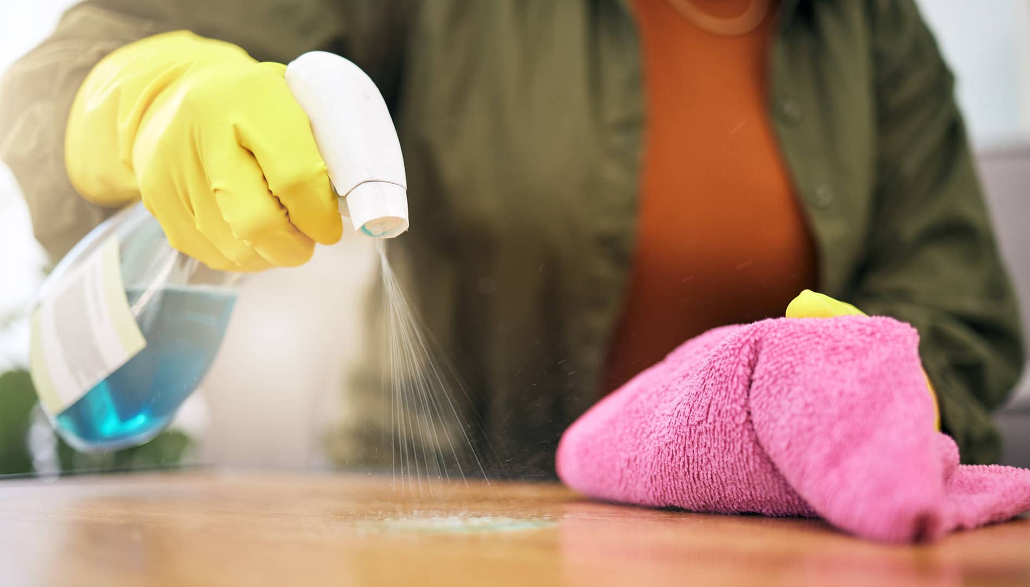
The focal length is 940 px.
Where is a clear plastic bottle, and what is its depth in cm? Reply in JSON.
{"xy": [177, 302], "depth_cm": 54.4}
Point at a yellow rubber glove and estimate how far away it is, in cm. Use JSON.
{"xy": [203, 150], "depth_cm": 47.7}
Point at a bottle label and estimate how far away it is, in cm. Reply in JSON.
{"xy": [82, 331], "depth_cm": 52.1}
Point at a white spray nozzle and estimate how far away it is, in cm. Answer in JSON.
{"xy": [355, 140], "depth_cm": 44.0}
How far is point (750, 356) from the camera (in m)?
0.414
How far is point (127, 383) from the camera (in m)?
0.529
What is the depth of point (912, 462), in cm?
34.4
